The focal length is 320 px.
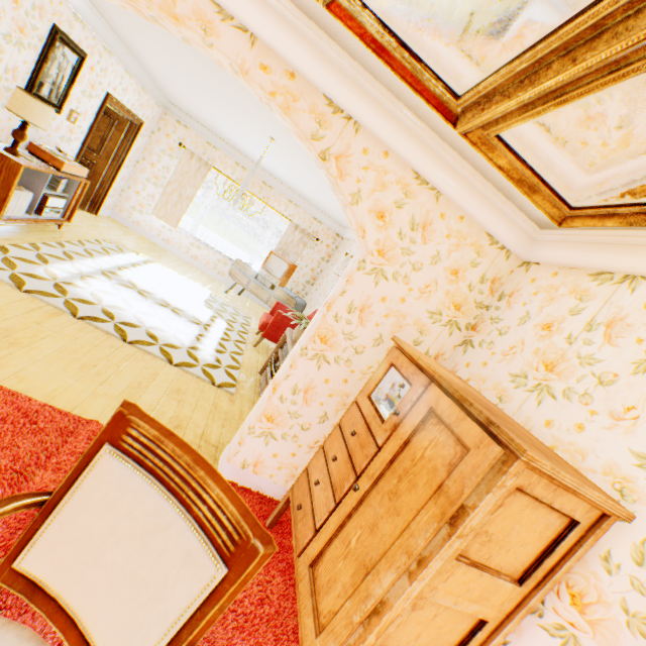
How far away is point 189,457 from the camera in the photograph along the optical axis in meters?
1.06

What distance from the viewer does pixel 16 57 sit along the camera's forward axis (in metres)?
3.97

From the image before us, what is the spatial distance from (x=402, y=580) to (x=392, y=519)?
0.79 ft

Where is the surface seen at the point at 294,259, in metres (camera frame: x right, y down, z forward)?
(-0.82, -1.80, 9.21)

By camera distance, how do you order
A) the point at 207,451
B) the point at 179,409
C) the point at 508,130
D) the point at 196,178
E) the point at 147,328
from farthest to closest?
the point at 196,178 → the point at 147,328 → the point at 179,409 → the point at 207,451 → the point at 508,130

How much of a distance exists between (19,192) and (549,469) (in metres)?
6.26

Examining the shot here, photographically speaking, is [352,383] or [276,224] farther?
[276,224]

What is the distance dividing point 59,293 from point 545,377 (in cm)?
489

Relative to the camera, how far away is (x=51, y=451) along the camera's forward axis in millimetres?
2141

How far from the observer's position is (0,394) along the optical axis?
7.52ft

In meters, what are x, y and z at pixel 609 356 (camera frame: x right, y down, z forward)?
(1.54, 0.18, 1.74)

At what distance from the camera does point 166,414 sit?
123 inches

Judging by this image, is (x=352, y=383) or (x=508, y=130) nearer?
(x=508, y=130)

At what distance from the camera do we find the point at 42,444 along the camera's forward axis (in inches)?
84.8

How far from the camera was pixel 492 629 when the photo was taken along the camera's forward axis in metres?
1.49

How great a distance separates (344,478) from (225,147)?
8671mm

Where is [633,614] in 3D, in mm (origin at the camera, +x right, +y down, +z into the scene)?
(1164, 1092, 1211)

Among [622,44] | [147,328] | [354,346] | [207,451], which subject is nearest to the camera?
[622,44]

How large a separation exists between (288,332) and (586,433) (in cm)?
380

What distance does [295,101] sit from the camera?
2131 millimetres

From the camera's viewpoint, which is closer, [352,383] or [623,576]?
[623,576]

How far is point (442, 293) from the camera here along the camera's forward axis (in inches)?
105

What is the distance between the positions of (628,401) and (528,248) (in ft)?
4.75
